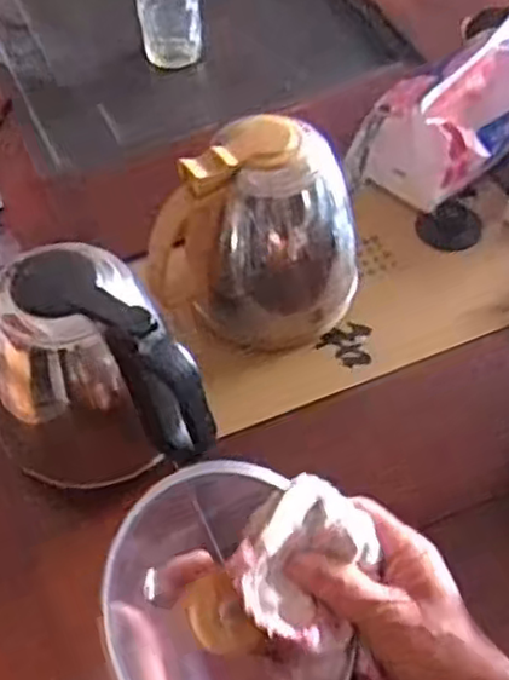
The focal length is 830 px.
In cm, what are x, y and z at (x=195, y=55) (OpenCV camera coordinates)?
(-6.0, -28.3, 91.1)

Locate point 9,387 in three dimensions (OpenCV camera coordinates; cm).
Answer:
(-15.4, 3.2, 52.5)

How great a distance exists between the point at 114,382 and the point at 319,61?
57.6 cm

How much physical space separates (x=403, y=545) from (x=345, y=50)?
2.178ft

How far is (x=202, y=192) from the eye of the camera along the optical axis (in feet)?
1.89

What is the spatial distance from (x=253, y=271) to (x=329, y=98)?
0.39m

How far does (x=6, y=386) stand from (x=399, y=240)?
363mm

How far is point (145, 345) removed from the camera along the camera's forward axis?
485 millimetres

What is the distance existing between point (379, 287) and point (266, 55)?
0.41 metres

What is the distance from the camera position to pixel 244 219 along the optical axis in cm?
60.5

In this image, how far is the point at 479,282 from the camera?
0.71 m

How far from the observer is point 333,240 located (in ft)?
2.06

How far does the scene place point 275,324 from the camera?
26.04 inches

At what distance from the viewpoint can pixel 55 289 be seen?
50.0cm

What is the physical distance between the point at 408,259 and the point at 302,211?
0.497 ft

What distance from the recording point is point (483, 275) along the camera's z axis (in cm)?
71.3

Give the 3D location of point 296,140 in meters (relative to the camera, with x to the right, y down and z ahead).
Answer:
(0.029, -0.130, 0.589)

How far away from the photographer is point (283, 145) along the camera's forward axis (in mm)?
582
